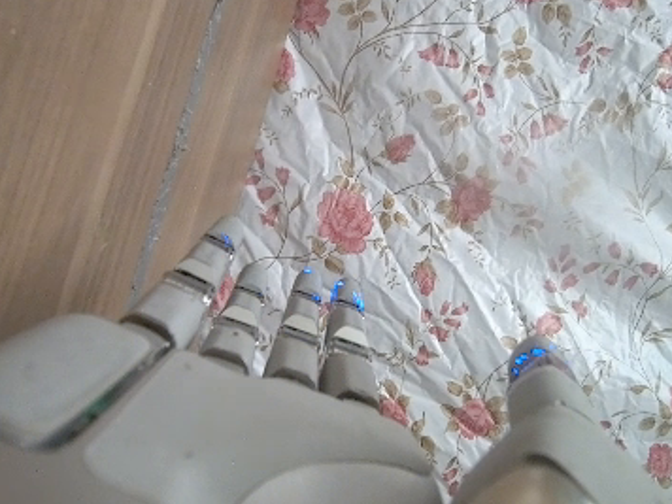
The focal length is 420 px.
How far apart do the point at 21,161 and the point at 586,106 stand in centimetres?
65.6

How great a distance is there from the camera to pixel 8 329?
0.168 metres

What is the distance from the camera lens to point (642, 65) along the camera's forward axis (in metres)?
0.593

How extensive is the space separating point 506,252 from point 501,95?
7.77 inches

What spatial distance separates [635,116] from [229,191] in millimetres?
554

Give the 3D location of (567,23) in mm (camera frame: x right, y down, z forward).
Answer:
(312, -282, 592)

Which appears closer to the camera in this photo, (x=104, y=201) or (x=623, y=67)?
(x=104, y=201)

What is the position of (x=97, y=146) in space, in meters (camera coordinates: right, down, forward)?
(-0.111, -0.044, 0.199)

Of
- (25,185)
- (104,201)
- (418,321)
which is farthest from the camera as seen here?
(418,321)

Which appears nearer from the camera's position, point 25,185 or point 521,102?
point 25,185

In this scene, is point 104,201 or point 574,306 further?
point 574,306

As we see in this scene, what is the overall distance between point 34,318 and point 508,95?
59.4cm

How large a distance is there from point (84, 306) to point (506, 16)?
2.002ft

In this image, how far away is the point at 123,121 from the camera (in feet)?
0.714

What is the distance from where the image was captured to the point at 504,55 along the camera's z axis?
59.2cm

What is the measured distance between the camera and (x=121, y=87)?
0.682ft

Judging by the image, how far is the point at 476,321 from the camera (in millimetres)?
567

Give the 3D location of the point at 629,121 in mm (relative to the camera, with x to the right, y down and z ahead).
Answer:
(404, -163, 597)

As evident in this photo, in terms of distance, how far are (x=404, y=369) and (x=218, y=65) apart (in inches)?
15.80

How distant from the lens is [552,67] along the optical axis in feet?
1.958

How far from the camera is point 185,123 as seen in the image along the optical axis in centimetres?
30.0

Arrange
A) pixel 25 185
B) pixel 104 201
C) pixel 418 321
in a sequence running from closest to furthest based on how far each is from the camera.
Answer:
pixel 25 185
pixel 104 201
pixel 418 321

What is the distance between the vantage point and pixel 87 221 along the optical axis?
207 millimetres
